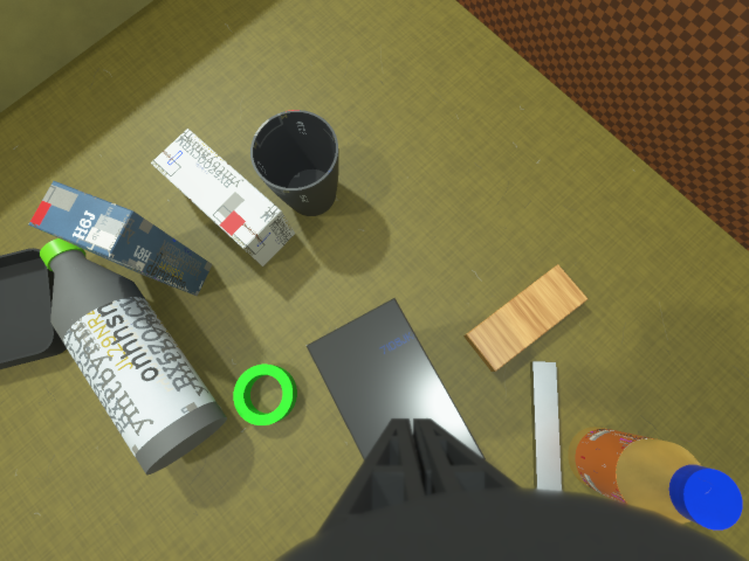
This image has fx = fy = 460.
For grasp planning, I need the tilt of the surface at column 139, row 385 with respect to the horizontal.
About 13°.

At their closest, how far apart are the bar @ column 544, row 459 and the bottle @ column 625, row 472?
About 0.9cm.

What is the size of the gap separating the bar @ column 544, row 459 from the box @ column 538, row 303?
About 1.3cm.

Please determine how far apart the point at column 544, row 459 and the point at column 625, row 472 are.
About 8.7cm.

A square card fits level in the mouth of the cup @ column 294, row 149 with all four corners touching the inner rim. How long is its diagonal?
About 6.4cm.

